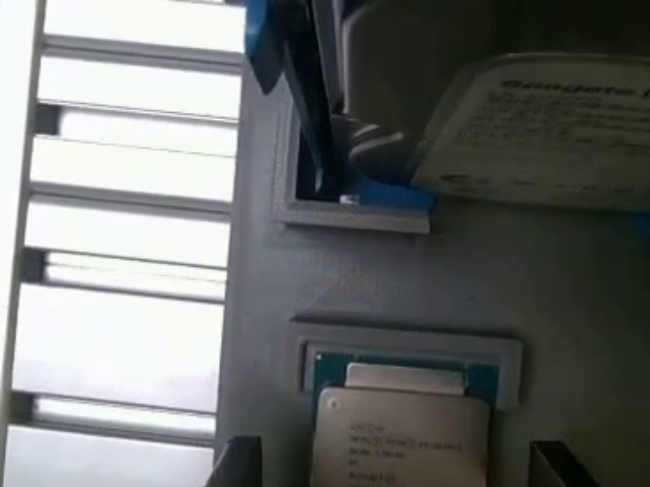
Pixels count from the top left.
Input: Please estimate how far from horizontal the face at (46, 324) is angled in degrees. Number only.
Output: 0
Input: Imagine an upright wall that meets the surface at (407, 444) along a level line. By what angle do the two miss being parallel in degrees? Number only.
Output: 87
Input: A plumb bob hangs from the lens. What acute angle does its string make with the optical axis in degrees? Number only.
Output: 5
